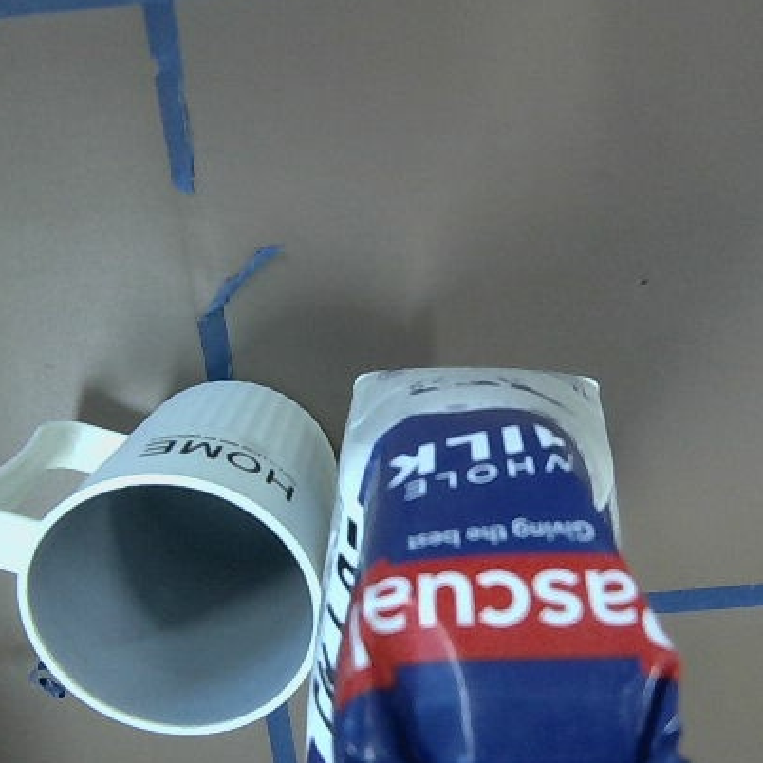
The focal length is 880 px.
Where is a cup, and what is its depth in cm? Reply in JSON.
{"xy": [171, 589], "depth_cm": 31.2}
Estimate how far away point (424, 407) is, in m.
0.21
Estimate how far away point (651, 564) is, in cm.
34.6
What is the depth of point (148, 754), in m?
0.38
